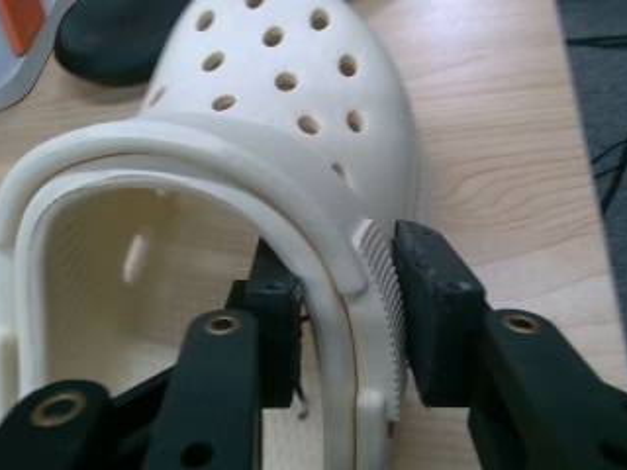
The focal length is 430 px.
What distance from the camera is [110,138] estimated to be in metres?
0.077

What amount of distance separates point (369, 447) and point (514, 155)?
0.144 metres

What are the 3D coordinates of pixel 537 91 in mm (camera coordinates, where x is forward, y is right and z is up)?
(193, 102, 66)

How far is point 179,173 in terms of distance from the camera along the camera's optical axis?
79 millimetres

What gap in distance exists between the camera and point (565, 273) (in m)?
0.156

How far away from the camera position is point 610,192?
90.7 cm

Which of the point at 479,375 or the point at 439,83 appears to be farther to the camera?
the point at 439,83

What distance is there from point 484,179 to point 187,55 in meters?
0.125

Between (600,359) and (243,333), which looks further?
(600,359)

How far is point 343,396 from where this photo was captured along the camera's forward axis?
84 mm

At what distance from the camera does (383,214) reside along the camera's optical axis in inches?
4.35

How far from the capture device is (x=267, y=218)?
0.079 m

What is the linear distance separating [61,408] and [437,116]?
0.185m

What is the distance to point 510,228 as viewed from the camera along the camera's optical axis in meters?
0.167

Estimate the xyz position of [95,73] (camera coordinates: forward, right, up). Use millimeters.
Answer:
(233, -120, 89)

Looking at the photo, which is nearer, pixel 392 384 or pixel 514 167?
pixel 392 384

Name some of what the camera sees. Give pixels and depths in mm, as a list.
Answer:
- clog (281,89): 116 mm
